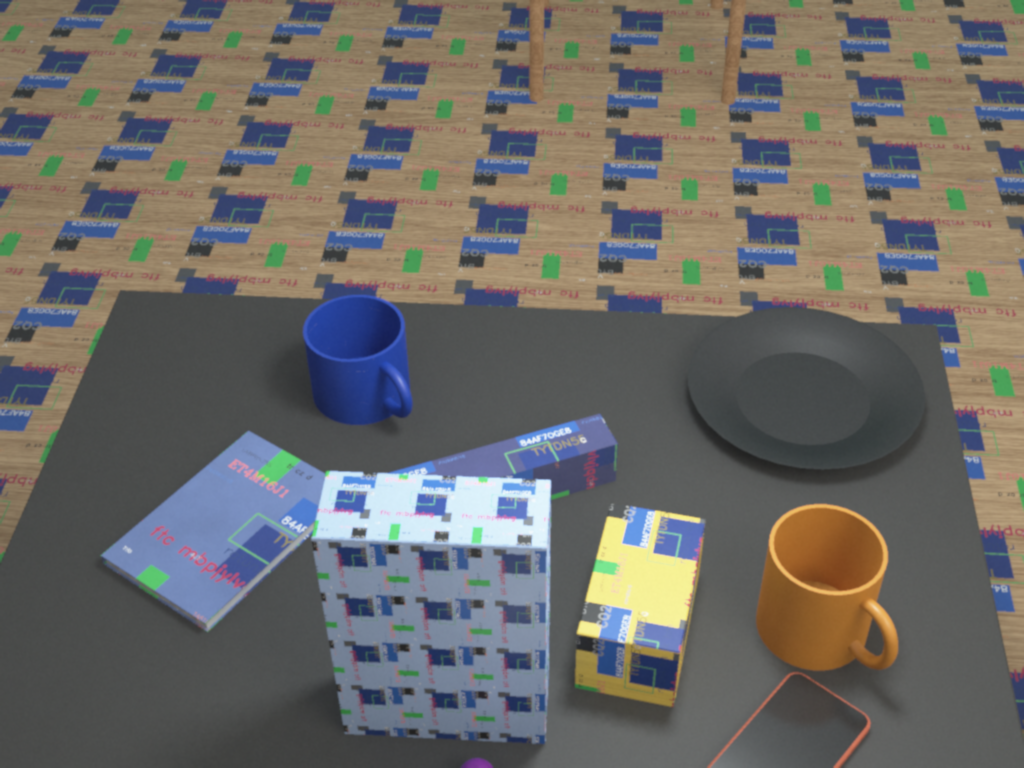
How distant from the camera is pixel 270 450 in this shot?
1210 millimetres

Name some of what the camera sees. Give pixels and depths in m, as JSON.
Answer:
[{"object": "book", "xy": [222, 531], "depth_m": 1.145}, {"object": "mug", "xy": [826, 564], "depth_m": 1.092}]

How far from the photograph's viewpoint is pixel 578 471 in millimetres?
1168

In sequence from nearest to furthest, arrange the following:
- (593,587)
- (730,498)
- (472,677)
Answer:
(472,677)
(593,587)
(730,498)

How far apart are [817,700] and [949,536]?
21.1 cm

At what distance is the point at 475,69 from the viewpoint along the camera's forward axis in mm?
2874

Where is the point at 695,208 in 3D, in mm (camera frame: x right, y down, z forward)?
(331, -317, 2521)

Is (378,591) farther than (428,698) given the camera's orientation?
No

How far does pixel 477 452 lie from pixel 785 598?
0.935 ft

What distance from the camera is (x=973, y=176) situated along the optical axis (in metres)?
2.58

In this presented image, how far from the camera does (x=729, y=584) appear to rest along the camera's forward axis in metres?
1.11

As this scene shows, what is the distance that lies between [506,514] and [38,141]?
6.936 feet

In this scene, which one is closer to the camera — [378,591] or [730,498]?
[378,591]

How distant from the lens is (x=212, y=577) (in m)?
1.11

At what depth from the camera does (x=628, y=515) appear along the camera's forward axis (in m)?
1.08

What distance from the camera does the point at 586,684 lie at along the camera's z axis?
3.405 feet

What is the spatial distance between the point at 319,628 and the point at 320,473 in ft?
0.51

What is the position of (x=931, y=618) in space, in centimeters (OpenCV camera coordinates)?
(32.6, 18.2, 108.7)
